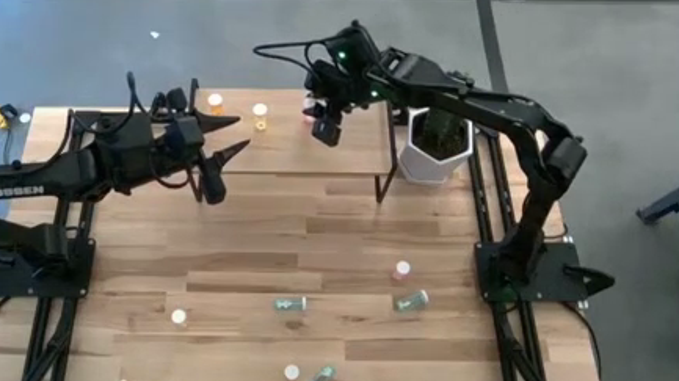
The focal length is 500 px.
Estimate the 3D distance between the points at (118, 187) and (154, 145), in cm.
9.0
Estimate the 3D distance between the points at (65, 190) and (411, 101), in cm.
53.8
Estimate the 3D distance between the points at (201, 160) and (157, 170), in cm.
7.2
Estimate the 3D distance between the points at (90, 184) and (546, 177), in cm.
64.9
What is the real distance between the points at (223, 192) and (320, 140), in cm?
23.2
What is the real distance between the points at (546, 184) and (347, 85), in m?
0.35
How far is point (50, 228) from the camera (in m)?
0.91
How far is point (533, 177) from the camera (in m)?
0.71
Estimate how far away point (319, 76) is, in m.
0.86
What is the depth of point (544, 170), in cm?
69.0
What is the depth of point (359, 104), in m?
0.87
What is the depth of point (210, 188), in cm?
76.4
